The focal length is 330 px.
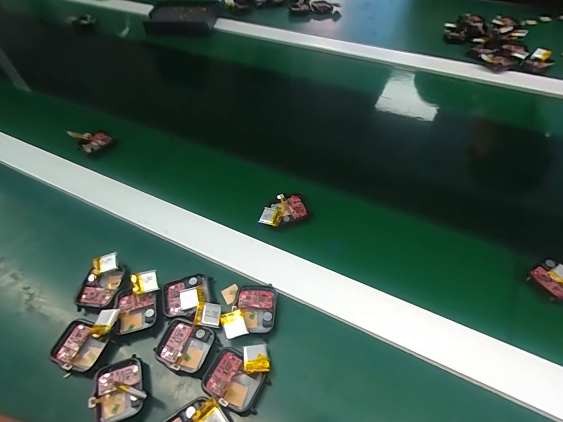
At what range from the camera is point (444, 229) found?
107.9 cm

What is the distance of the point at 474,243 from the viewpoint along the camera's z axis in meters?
1.08

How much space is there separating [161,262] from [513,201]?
1.03 m

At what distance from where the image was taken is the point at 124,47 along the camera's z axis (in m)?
1.15

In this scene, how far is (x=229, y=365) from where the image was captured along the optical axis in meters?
0.26

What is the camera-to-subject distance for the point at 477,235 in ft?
3.55

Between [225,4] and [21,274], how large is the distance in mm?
622

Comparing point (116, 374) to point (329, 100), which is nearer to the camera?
point (116, 374)

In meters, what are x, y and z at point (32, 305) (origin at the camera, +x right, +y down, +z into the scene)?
(-0.234, 0.088, 0.311)

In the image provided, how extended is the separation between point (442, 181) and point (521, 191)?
21.6 cm

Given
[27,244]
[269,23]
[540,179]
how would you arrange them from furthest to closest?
[540,179], [269,23], [27,244]

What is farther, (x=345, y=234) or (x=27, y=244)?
(x=345, y=234)

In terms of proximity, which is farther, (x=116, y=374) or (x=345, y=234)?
(x=345, y=234)

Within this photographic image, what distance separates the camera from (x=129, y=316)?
0.30m

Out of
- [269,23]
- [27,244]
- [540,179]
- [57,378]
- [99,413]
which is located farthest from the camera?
[540,179]

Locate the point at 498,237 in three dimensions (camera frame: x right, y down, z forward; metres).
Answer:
(0.687, 0.083, 1.050)

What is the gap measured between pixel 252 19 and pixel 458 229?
89.2cm

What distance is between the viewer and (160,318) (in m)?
0.29

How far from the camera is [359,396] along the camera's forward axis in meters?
0.37

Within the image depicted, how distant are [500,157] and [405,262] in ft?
1.40

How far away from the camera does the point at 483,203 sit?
1047 mm

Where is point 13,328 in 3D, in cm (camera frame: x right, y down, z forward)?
(-24.6, 10.8, 30.4)

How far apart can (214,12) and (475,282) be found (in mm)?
1079
